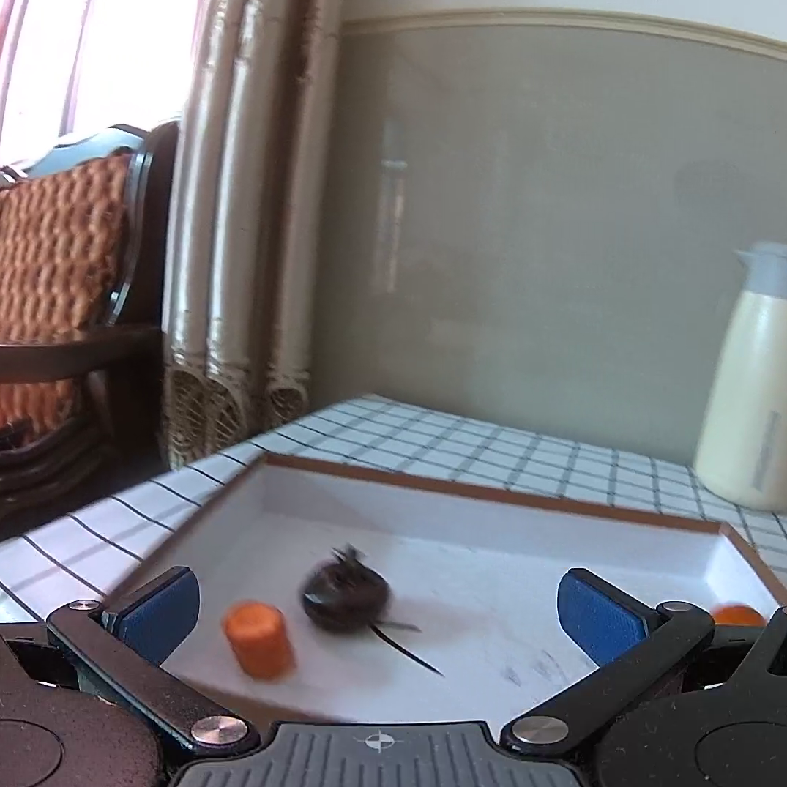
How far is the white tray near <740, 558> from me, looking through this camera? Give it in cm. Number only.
28.5
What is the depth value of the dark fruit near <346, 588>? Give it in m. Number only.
0.254
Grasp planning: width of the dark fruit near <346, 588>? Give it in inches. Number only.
1.6
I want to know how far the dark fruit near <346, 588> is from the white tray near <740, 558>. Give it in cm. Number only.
24.5
